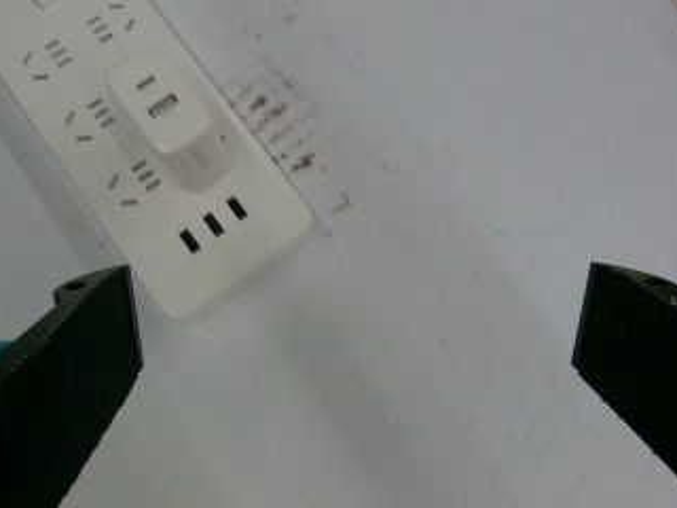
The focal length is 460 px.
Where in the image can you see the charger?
(168,121)

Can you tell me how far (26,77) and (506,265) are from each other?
0.898ft

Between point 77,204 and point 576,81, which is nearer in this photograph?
point 77,204

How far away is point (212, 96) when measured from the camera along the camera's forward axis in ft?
0.76

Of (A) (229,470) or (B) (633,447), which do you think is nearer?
(A) (229,470)

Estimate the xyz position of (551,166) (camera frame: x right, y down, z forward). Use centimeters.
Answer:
(12.4, -5.1, 27.7)

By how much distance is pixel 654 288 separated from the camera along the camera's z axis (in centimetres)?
8.3

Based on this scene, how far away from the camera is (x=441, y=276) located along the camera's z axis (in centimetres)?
25.5

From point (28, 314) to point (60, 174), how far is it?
0.255 feet

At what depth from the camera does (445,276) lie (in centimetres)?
25.6

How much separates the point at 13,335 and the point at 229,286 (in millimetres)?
119

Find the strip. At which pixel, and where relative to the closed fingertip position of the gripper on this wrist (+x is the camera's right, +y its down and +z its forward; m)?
(85,128), offset (-0.128, -0.072, 0.109)

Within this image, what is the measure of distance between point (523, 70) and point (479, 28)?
39 mm

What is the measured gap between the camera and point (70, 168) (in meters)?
0.22

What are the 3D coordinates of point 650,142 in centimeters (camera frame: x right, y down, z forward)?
(18.6, -6.6, 28.7)

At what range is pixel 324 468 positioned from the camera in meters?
0.23

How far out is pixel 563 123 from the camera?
0.28 meters

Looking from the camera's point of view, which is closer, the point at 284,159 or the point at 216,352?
the point at 216,352

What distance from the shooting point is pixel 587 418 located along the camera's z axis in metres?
0.25
